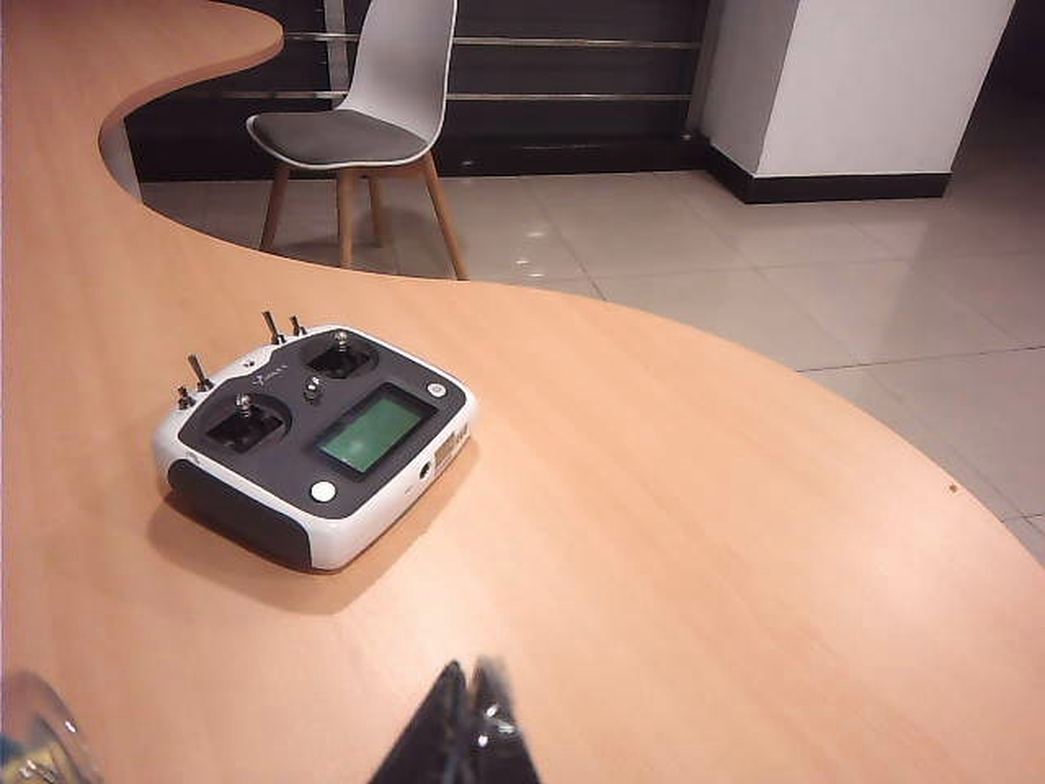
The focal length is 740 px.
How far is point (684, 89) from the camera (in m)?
3.34
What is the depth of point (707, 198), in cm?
315.0
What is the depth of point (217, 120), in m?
2.85
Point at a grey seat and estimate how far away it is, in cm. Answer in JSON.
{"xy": [386, 126], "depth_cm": 208.6}
